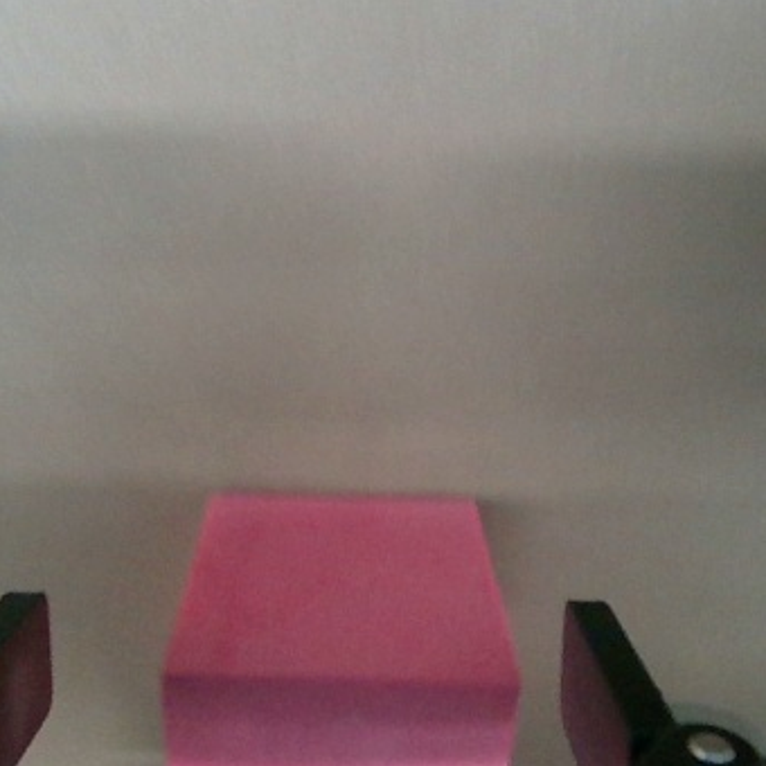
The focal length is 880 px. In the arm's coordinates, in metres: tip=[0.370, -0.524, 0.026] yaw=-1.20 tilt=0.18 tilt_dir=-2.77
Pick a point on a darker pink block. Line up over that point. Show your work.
Darker pink block: at (336, 670)
Where the gripper would land: (308, 646)
Offset right in the image ≈ 0.006 m
Offset up in the image ≈ 0.010 m, after correcting for the viewing angle (in raw pixels, the point is below the landing spot)
Image right, in the arm's axes = (cos(yaw), sin(yaw)) = (cos(-1.20), sin(-1.20)) = (0.362, -0.932)
Image up, in the arm's axes = (-sin(yaw), cos(yaw)) = (0.932, 0.362)
Move = offset right × image right + offset up × image up = 0.006 × (0.362, -0.932) + 0.010 × (0.932, 0.362) = (0.011, -0.002) m
Target = tip + move = (0.370, -0.524) + (0.011, -0.002) = (0.381, -0.526) m
Distance to move = √(0.011² + (-0.002)²) = 0.011 m
Already lined up (within 0.02 m)? 0.011 < 0.02, so yes
